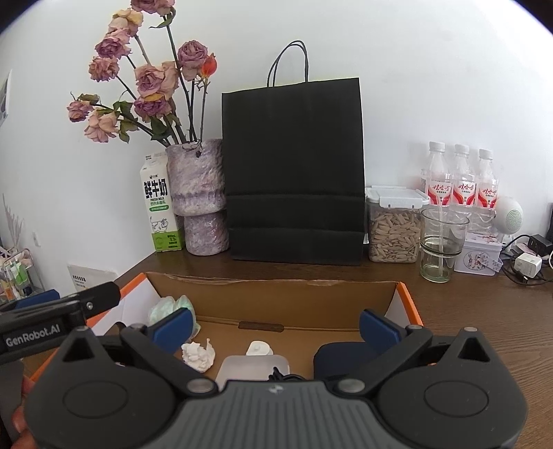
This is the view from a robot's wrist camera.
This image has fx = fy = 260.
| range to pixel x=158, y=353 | 3 inches |
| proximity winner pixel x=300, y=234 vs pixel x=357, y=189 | pixel x=357, y=189 |
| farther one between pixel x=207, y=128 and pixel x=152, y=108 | pixel x=207, y=128 |
